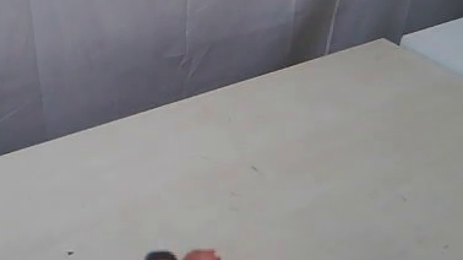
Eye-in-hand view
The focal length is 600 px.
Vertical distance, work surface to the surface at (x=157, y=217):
0.0 centimeters
